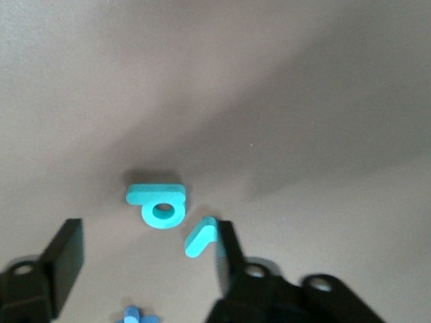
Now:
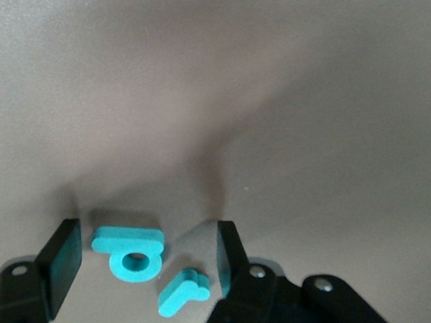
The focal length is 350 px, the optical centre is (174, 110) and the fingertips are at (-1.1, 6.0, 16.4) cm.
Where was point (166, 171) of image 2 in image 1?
[184, 134]
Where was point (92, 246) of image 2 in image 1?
[126, 200]
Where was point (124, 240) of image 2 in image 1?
[153, 193]
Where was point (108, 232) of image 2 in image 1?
[139, 188]
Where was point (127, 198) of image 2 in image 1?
[152, 158]
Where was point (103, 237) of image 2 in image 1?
[135, 192]
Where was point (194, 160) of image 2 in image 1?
[207, 124]
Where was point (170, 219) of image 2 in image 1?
[190, 175]
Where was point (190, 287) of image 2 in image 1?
[210, 231]
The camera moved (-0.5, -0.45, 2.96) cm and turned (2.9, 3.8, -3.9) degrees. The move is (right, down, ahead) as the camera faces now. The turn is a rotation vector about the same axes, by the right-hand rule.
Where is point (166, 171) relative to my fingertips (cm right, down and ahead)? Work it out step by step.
Same point in image 1: (184, 134)
Lens distortion: small
With the camera's turn undone = (184, 134) rotated by (-2.9, -3.8, 3.9) degrees = (159, 152)
Shift in y = 152 - 171 = -19 px
Pixels from centre = 152 - 110 = 42 px
Depth = (focal length × move down - pixels from centre × move ahead) / shift = (350 × (-0.45) - 42 × 2.96) / (-19) = (-157.5 - 124.32) / (-19) = -281.82 / (-19) = 14.8 cm
Right of the camera = (x - centre x) × depth / focal length = (166 - 174) × 14.8 / 350 = -0.3 cm
Down from the camera = (y - centre y) × depth / focal length = (171 - 110) × 14.8 / 350 = 2.6 cm
Offset = (right, down, depth) - fingertips = (-0.3, 2.6, 14.8) - (-1.1, 6.0, 16.4) = (0.8, -3.4, -1.6) cm
Between the fingers? no
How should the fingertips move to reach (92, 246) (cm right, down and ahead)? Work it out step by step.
Same point in image 1: (126, 200)
Lens distortion: small
With the camera's turn undone = (126, 200) rotated by (-2.9, -3.8, 3.9) degrees = (94, 216)
Shift in y = 216 - 246 = -30 px
Pixels from centre = 216 - 110 = 106 px
Depth = (focal length × move down - pixels from centre × move ahead) / shift = (350 × (-0.45) - 106 × 2.96) / (-30) = (-157.5 - 313.76) / (-30) = -471.26 / (-30) = 15.7 cm
Right of the camera = (x - centre x) × depth / focal length = (92 - 174) × 15.7 / 350 = -3.7 cm
Down from the camera = (y - centre y) × depth / focal length = (246 - 110) × 15.7 / 350 = 6.1 cm
Offset = (right, down, depth) - fingertips = (-3.7, 6.1, 15.7) - (-1.1, 6.0, 16.4) = (-2.6, 0.1, -0.7) cm
Between the fingers? maybe
